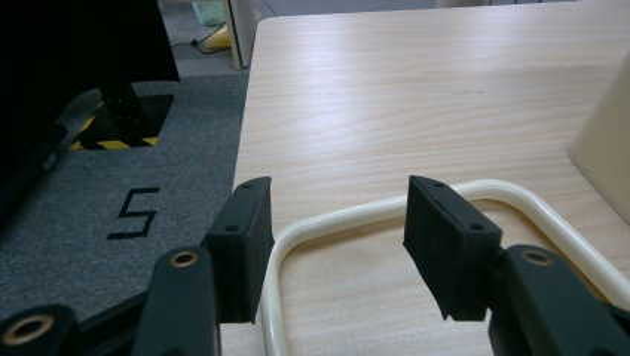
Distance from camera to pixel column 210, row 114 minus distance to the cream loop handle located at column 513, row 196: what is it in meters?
1.179 meters

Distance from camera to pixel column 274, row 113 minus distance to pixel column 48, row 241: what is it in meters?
-0.679 meters

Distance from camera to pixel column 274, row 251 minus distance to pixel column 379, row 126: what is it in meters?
-0.087 meters

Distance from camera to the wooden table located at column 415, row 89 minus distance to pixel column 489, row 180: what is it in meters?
0.094 meters

